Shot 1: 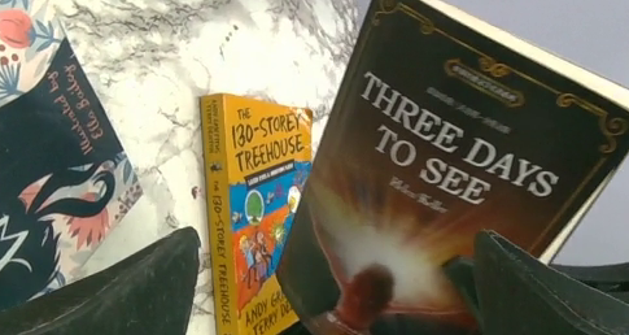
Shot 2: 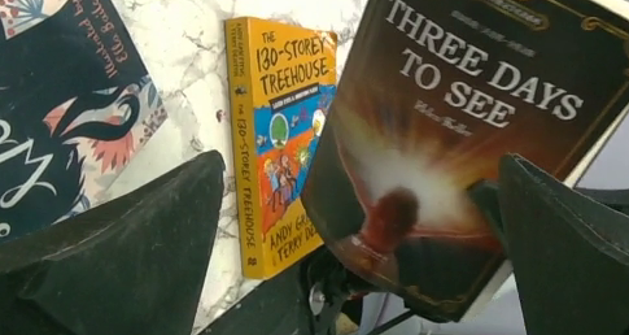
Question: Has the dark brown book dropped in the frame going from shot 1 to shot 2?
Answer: no

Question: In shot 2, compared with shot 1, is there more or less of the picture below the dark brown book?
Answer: more

